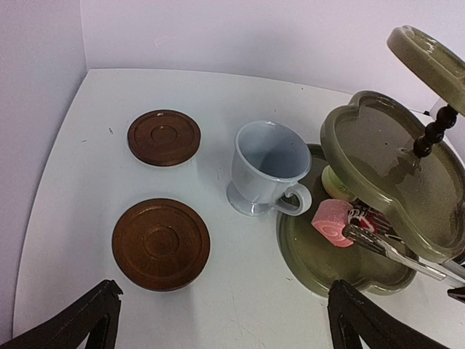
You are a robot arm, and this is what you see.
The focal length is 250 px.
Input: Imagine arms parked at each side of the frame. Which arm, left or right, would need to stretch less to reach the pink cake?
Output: right
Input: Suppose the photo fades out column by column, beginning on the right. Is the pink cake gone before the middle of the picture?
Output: yes
